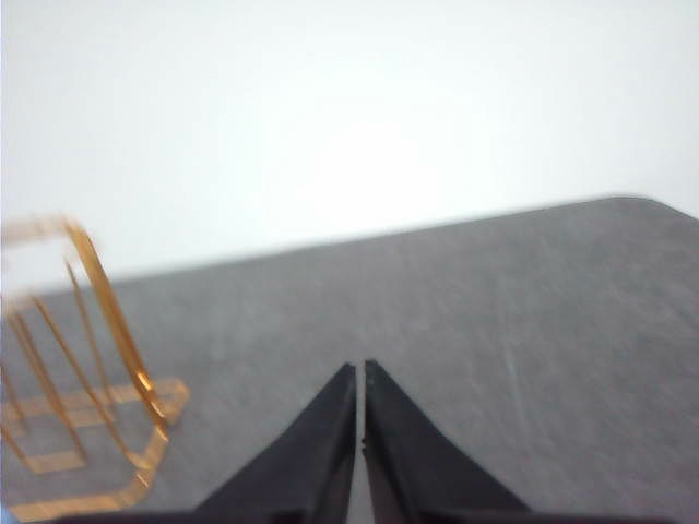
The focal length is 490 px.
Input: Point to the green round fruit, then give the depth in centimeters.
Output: There isn't a green round fruit in this view.
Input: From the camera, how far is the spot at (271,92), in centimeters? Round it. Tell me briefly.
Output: Roughly 66 centimeters.
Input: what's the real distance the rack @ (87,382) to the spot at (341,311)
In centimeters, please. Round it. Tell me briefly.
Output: Just about 25 centimeters.
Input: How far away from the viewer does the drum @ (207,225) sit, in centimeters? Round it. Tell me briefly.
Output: I'd need a view that shows the drum, and this one doesn't.
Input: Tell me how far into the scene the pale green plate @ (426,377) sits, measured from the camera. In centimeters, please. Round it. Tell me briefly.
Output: I can't spot any pale green plate.
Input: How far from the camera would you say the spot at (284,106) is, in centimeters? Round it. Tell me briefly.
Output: That's 67 centimeters.
